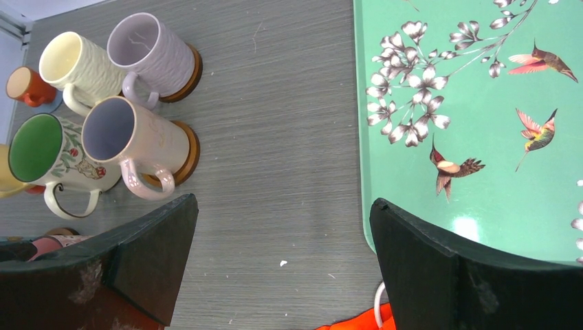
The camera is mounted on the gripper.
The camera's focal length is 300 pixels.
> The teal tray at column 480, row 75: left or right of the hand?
Right
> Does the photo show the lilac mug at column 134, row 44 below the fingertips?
No
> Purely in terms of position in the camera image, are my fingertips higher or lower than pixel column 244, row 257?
Higher
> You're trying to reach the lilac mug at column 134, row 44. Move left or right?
Left
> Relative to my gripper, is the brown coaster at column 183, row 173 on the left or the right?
Left
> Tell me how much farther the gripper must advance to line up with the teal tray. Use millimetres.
241 mm
